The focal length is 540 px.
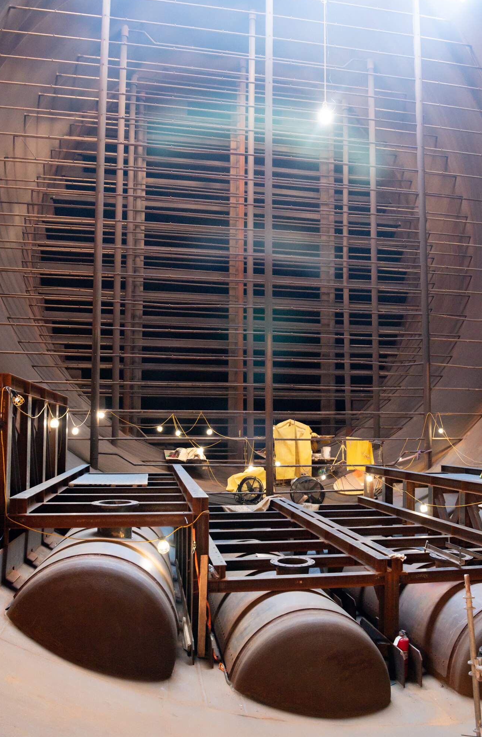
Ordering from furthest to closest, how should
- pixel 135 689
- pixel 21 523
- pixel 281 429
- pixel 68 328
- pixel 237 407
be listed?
pixel 68 328, pixel 237 407, pixel 281 429, pixel 21 523, pixel 135 689

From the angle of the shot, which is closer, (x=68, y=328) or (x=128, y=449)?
(x=128, y=449)

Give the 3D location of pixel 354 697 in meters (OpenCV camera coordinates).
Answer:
(0.66, 1.93, 3.17)

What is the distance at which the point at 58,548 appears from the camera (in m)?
4.07

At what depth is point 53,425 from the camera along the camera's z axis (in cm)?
593

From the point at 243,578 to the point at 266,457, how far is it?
554 centimetres

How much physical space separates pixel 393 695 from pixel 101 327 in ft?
29.0

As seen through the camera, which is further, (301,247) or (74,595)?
(301,247)

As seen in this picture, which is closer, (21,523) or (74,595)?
(74,595)

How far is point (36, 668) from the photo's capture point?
2828 millimetres

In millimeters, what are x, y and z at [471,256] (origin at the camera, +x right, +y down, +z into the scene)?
(5565, -2690, 13029)

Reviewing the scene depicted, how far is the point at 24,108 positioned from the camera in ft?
36.1

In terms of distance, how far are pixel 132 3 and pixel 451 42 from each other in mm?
7964

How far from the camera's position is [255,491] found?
9864mm

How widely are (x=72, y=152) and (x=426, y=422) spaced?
10990 millimetres

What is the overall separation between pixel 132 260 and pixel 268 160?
4762 millimetres

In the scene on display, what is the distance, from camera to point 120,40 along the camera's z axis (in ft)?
46.7

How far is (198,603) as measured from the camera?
3838 millimetres

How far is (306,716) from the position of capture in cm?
311

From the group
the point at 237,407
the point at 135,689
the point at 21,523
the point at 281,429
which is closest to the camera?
the point at 135,689

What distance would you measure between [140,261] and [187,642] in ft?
37.3

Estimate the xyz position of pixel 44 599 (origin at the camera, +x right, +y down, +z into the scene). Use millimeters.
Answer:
(-1147, 1342, 3152)

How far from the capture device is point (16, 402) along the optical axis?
4006 millimetres
